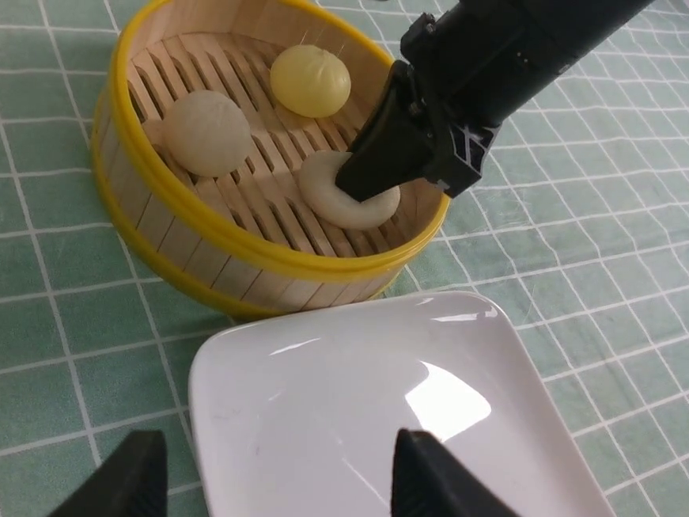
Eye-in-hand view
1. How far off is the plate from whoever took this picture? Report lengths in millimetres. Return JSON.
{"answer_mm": 412}
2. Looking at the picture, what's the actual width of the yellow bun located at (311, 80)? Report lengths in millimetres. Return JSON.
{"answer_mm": 54}
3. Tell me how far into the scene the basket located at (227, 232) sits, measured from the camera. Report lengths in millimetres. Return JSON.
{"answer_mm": 368}
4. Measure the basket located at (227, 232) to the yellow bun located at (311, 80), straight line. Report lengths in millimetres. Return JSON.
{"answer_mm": 156}
